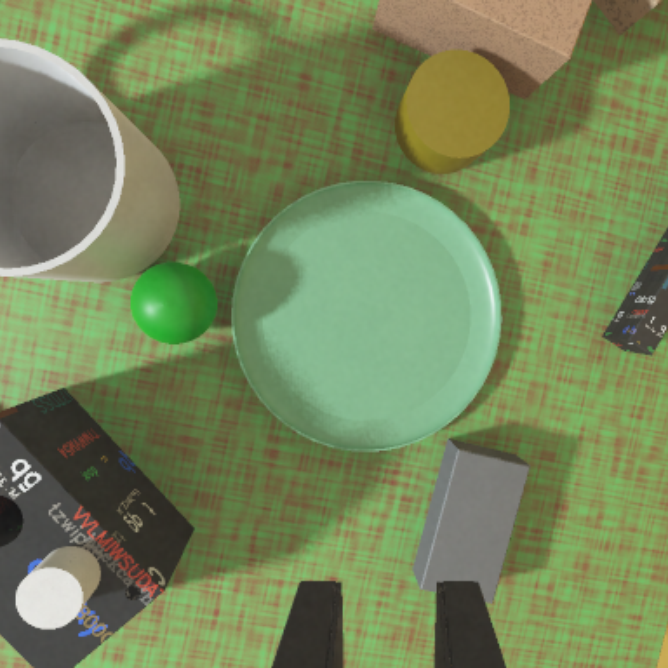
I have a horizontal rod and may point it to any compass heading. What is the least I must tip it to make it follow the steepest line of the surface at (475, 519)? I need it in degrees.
0
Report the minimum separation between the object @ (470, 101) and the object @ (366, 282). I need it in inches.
0.6
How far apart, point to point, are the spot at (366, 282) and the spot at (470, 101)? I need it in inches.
4.4
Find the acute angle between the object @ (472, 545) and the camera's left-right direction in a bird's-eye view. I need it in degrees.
75
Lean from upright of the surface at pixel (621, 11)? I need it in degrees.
0
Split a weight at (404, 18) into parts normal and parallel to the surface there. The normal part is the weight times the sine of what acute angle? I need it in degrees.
0
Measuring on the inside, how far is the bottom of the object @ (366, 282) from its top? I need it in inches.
0.3
